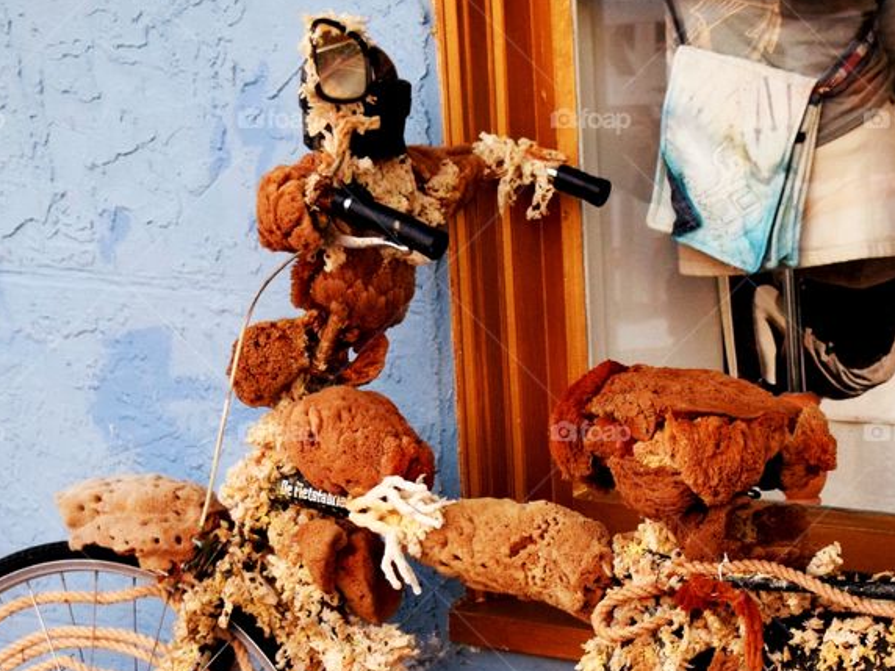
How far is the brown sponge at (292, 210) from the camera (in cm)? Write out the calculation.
Edges: (304, 156), (306, 252)
Physical size: about 16.1 cm
Apparent size = sqrt((306 - 304)^2 + (252 - 156)^2) = 96 px
Focal length: about 1830 px
Depth = focal length * physical size / apparent size = 1830 * 16.1 / 96 = 306.9 cm
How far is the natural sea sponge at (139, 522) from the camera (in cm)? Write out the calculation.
Edges: (62, 490), (217, 516)
Physical size: about 29.4 cm
Apparent size = sqrt((217 - 62)^2 + (516 - 490)^2) = 157 px
Depth = focal length * physical size / apparent size = 1830 * 29.4 / 157 = 342.7 cm
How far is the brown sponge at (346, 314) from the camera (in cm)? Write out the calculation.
Edges: (352, 248), (352, 383)
Physical size: about 23.8 cm
Apparent size = 383 - 248 = 135 px
Depth = focal length * physical size / apparent size = 1830 * 23.8 / 135 = 322.6 cm
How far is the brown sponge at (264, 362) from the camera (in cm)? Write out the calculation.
Edges: (269, 320), (269, 408)
Physical size: about 15.5 cm
Apparent size = 408 - 320 = 88 px
Depth = focal length * physical size / apparent size = 1830 * 15.5 / 88 = 322.3 cm
